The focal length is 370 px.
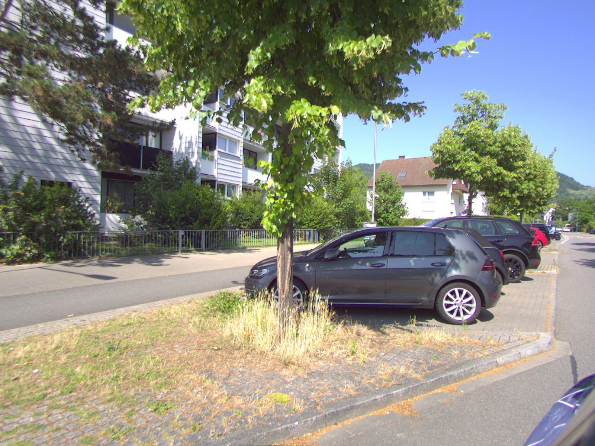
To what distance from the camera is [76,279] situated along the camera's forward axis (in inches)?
296

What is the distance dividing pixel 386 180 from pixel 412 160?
24601 mm

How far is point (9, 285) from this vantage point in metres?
6.58

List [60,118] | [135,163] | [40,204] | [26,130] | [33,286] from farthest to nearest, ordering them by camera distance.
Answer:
[135,163] → [26,130] → [40,204] → [60,118] → [33,286]

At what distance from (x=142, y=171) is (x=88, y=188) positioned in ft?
9.45

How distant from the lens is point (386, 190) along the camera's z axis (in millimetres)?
38613

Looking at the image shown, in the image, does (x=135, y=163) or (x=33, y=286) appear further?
(x=135, y=163)

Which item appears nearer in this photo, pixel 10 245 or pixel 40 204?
pixel 10 245

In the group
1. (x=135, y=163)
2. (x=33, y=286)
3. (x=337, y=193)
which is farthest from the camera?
(x=337, y=193)

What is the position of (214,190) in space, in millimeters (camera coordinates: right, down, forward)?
(-3503, -1333, 15265)

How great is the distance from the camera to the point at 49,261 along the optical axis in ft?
31.0

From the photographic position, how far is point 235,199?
411 cm

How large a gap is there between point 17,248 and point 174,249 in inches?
198

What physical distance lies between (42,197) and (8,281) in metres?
3.98

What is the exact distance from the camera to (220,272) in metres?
9.33

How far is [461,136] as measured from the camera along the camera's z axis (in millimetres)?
13566

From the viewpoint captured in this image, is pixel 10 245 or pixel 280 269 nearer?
pixel 280 269

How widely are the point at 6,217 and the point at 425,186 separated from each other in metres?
53.7

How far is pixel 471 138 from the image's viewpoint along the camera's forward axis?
12934 mm

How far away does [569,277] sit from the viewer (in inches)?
438

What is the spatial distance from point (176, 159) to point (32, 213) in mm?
10533

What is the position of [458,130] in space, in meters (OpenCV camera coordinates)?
(5.81, -3.23, 13.80)

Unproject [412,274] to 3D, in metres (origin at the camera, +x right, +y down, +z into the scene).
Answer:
(1.75, 0.75, 5.81)
